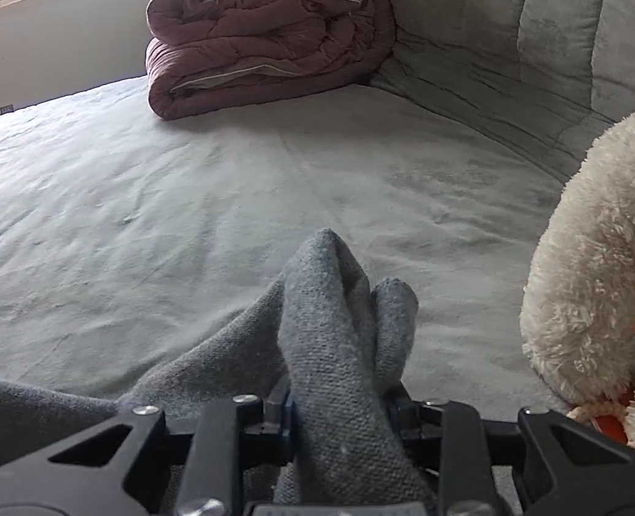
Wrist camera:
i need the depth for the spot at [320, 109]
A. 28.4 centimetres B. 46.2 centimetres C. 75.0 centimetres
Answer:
C.
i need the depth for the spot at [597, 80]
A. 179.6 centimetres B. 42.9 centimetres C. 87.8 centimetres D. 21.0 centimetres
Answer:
B.
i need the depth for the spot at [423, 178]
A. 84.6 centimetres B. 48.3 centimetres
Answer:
B.
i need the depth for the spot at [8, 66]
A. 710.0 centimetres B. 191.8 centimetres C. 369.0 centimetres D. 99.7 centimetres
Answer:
B.
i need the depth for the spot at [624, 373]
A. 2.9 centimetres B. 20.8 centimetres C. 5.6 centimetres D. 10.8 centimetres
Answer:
B.
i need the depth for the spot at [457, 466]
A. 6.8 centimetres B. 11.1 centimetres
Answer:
A.
